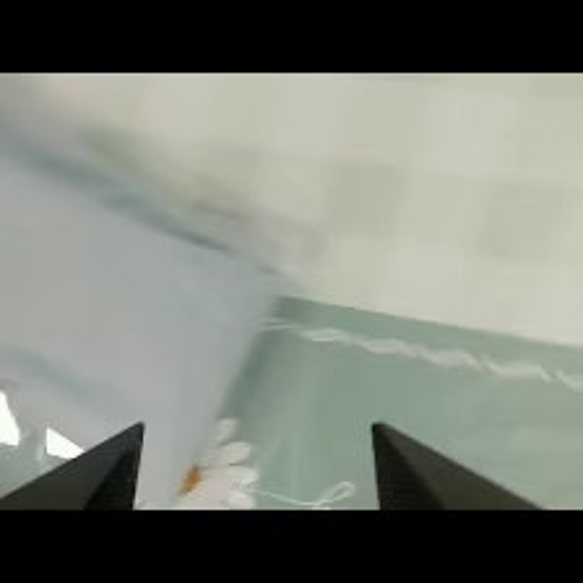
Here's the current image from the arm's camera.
Q1. the depth at the point at (186,469) (mm)? Don't use digits.
A1. Four hundred forty-nine millimetres

Q2. So how far away from us is the point at (334,230) in this picture (mm)? Don't use digits.
A2. Three hundred forty-nine millimetres

Q3. Give me the range from the camera to the point at (24,141). I need it in mm. Don't use digits.
A3. Three hundred ninety-nine millimetres

Q4. Does the point at (191,284) or the point at (435,266) sit farther from the camera?
A4. The point at (191,284)

Q5. Depth reading at the point at (412,329) (mm)? Don't use digits.
A5. Three hundred fifty-one millimetres

Q6. is the point at (357,446) further away than 700 millimetres from cam
(yes/no)
A6. No

Q7. In the actual world, the point at (357,446) is how far from the point at (334,230) (mm)? Don't use digits.
A7. One hundred forty-one millimetres

Q8. How long would a straight line from the point at (186,469) to the point at (412,329) be (mm)? Don't use digits.
A8. Two hundred five millimetres

